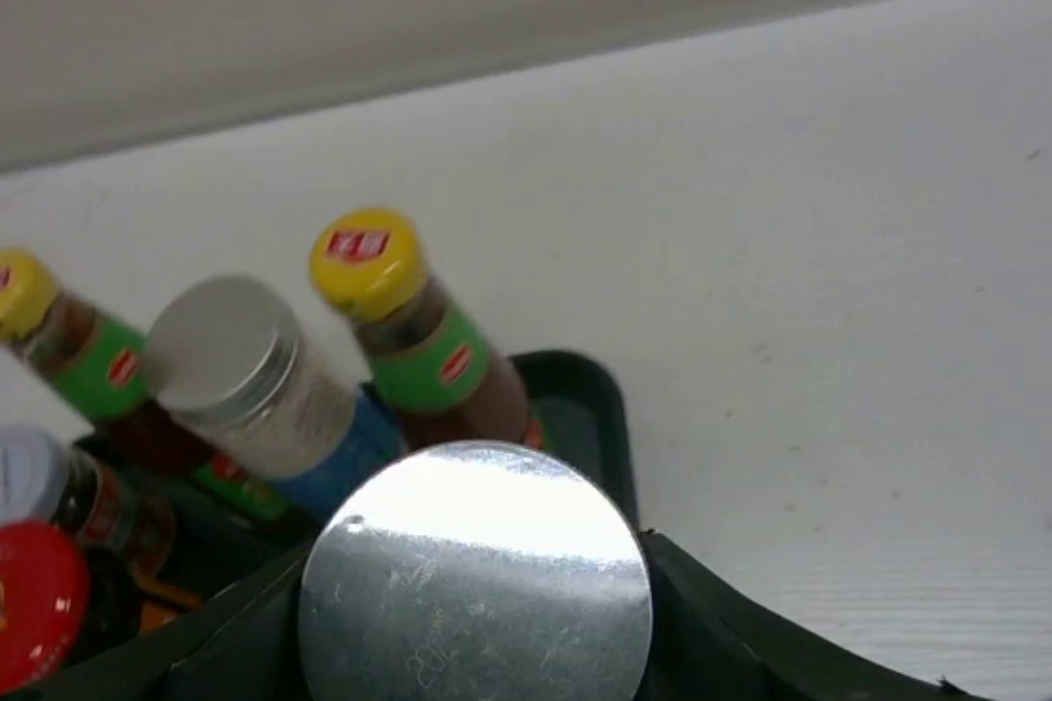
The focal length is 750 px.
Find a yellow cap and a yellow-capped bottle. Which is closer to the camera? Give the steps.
Yellow cap: at (368, 261), depth ≈ 20.9 cm
Yellow-capped bottle: at (450, 385), depth ≈ 25.0 cm
Compare the depths: 20.9 < 25.0
Closer to the camera: yellow cap
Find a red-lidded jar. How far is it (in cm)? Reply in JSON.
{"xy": [14, 612], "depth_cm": 25.5}
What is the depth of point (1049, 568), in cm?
30.6
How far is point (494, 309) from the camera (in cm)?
43.0
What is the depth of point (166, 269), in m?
0.513
